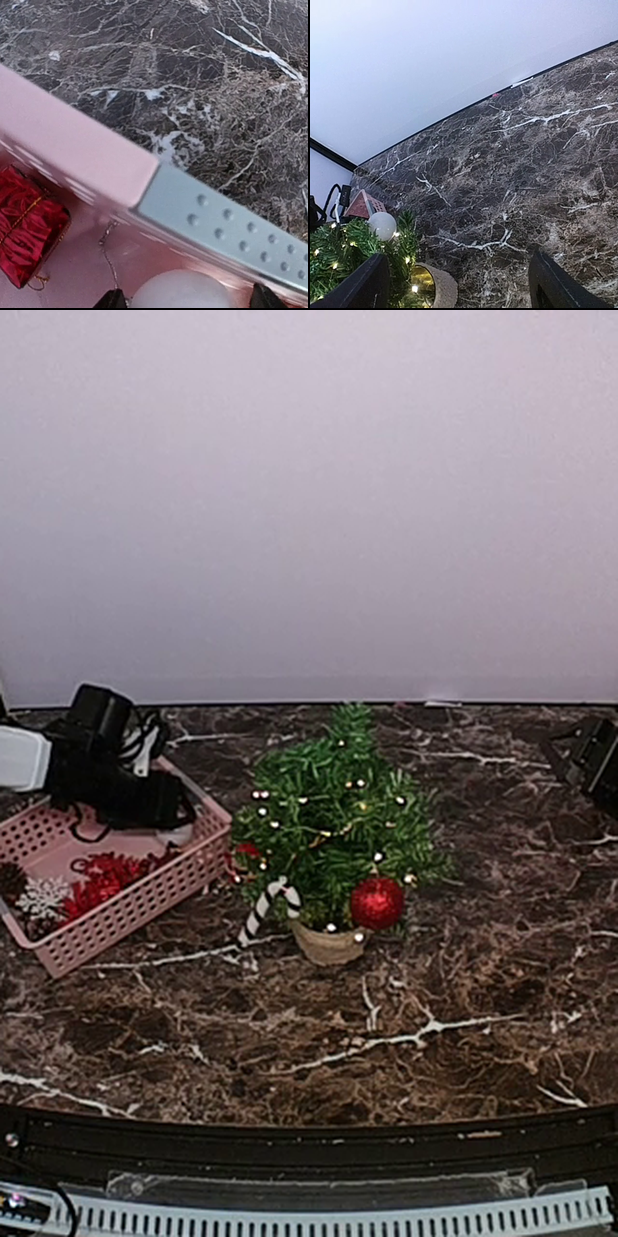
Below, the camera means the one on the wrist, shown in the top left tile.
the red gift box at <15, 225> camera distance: 9 centimeters
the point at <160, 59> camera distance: 15 centimeters
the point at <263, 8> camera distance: 18 centimeters
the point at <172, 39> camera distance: 15 centimeters
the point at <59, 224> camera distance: 9 centimeters
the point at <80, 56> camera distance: 14 centimeters
